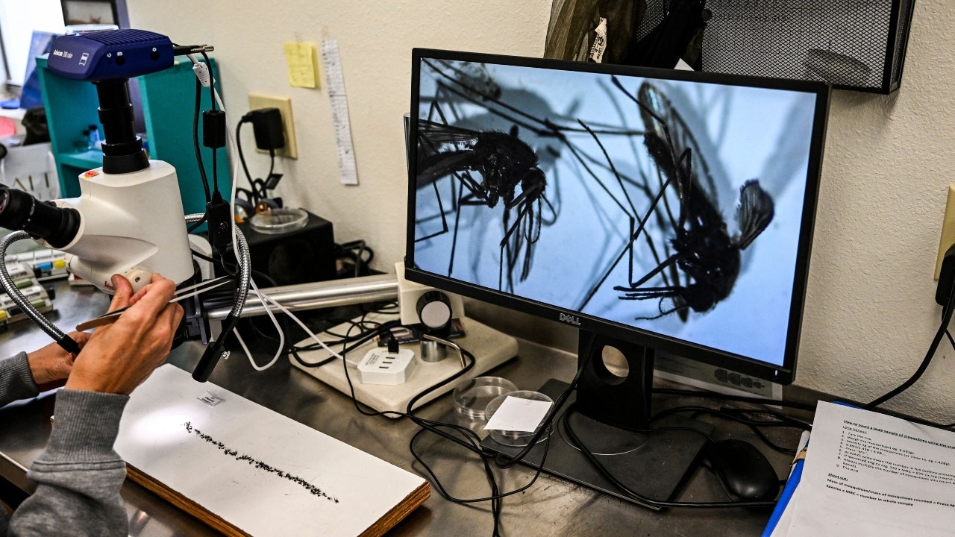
Prompt: The metal rod at 319,295 is how far from the camera?
[A] 0.99 m [B] 1.46 m
Response: [B] 1.46 m

Prompt: The monitor stand is how far from the camera?
[A] 1.24 m [B] 3.05 m [C] 1.95 m [D] 4.78 m
Response: [A] 1.24 m

Prompt: The metal tweezers is how far from the camera?
[A] 2.63 m [B] 0.25 m [C] 0.54 m [D] 1.20 m
Response: [D] 1.20 m

Prompt: The dell monitor is how far from the camera?
[A] 0.54 m [B] 0.26 m [C] 1.13 m [D] 0.13 m
Response: [C] 1.13 m

Prompt: The spot at pixel 145,194 is how far from the camera?
[A] 1.14 m [B] 0.63 m
Response: [A] 1.14 m

Prompt: The spot at pixel 630,417 is how far from the camera?
[A] 0.58 m [B] 2.67 m [C] 1.24 m
Response: [C] 1.24 m

Prompt: How far is the metal tweezers at 177,297 located from the spot at pixel 145,194?
[A] 0.12 m [B] 0.19 m
Response: [A] 0.12 m

Prompt: The monitor stand at 615,430 is how far from the dell monitor at 619,225?
[A] 0.46 m [B] 0.25 m
Response: [B] 0.25 m

